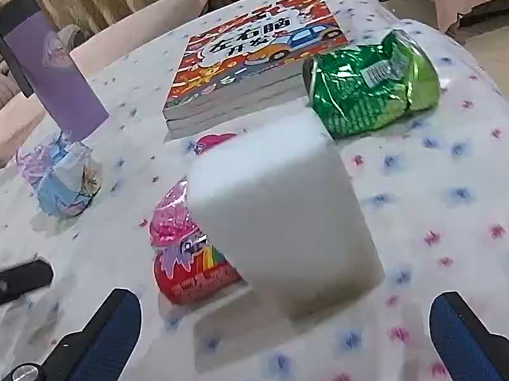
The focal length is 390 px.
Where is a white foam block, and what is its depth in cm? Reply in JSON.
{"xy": [284, 217], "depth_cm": 12.3}
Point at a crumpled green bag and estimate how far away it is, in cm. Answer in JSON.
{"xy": [369, 91], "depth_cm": 21.7}
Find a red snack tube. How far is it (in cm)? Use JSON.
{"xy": [189, 252], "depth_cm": 18.1}
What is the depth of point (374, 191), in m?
0.197
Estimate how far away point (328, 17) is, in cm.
32.7
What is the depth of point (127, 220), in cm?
26.5
